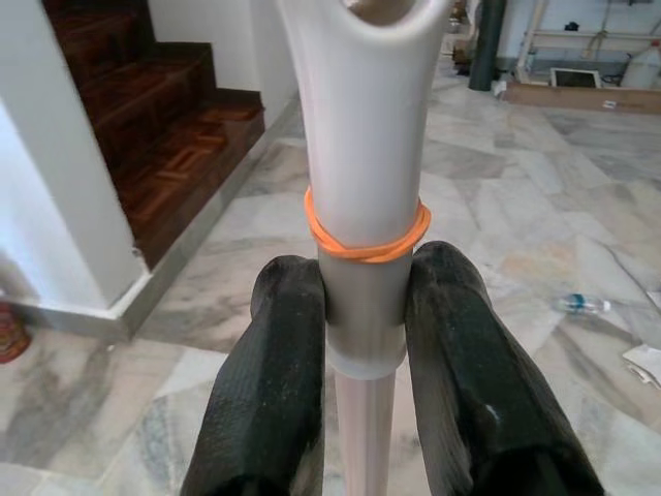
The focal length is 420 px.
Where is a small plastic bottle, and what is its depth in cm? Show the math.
Position in the image: (574, 304)
Endpoints: (556, 303), (610, 303)
Size in the image = 610 - 556 = 54 px
Actual size ≈ 13.9 cm
Depth = focal length × actual size / size in the image = 420 × 13.9 / 54 = 108.1 cm
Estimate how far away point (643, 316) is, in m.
1.04
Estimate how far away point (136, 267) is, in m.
1.02
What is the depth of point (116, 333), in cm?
98.3
